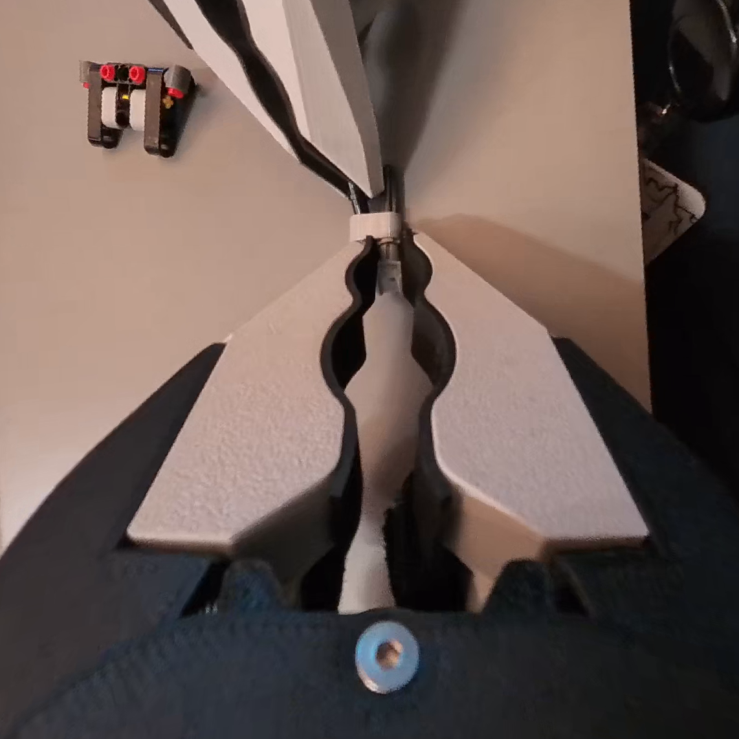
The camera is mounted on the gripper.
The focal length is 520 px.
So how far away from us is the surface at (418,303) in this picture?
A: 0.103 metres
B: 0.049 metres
A
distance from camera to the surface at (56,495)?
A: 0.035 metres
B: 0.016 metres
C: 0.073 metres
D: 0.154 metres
C
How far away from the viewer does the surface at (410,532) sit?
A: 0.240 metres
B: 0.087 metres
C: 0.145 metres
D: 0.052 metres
C
